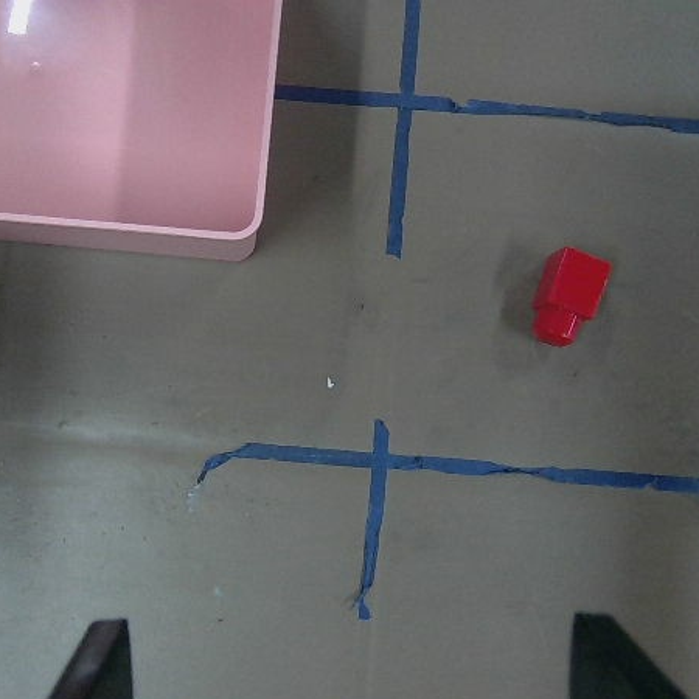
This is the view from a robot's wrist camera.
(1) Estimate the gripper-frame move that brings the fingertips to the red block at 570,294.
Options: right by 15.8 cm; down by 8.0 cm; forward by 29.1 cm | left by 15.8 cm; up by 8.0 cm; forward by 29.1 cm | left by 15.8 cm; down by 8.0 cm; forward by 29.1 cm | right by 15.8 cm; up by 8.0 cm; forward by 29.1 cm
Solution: right by 15.8 cm; up by 8.0 cm; forward by 29.1 cm
